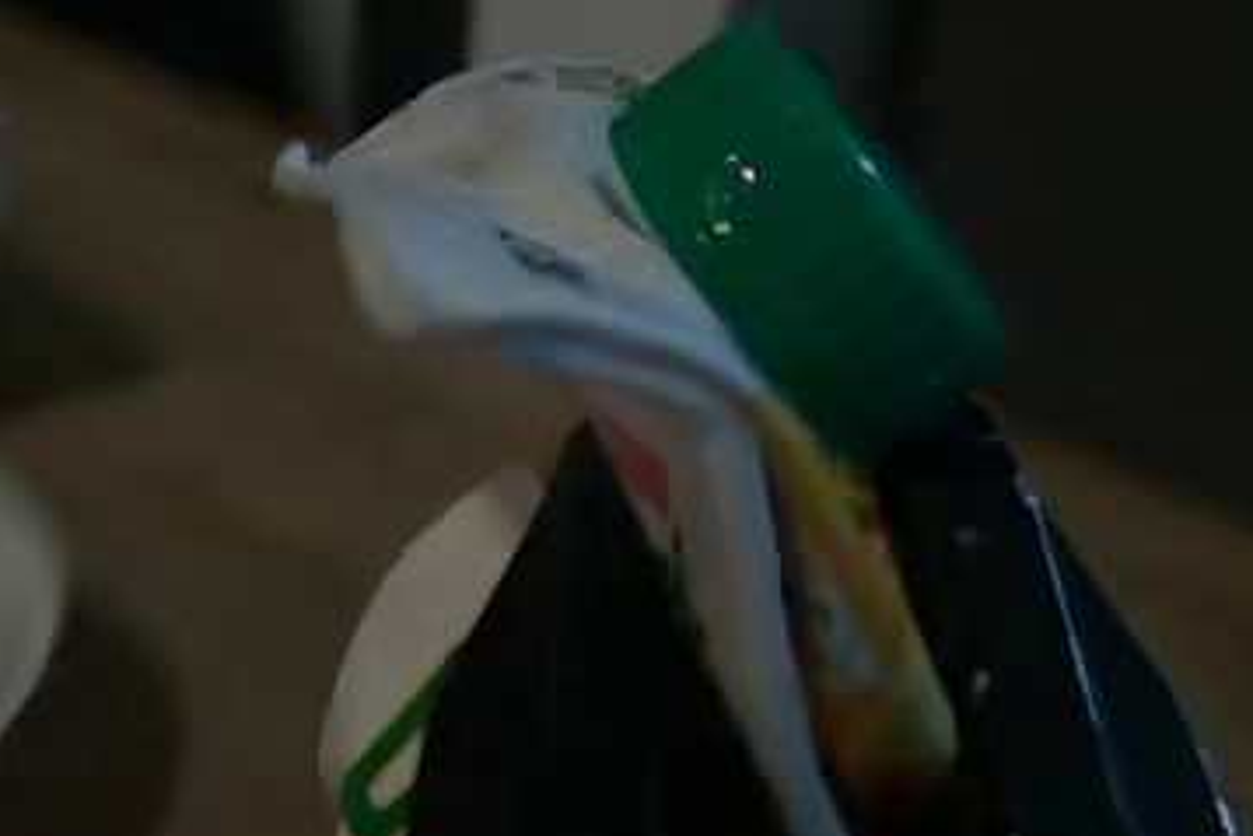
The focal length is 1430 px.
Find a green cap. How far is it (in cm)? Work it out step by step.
Pixel: (806, 225)
Opposite edges: (672, 68), (940, 414)
Span in the image = √((940 - 672)² + (414 - 68)²) = 438 px
Real span ≈ 2.5 cm
Depth = focal length · real span / span in the image = 1430 · 2.5 / 438 = 8.2 cm
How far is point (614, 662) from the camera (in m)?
0.066
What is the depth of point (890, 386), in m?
0.076
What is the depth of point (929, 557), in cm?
7.1
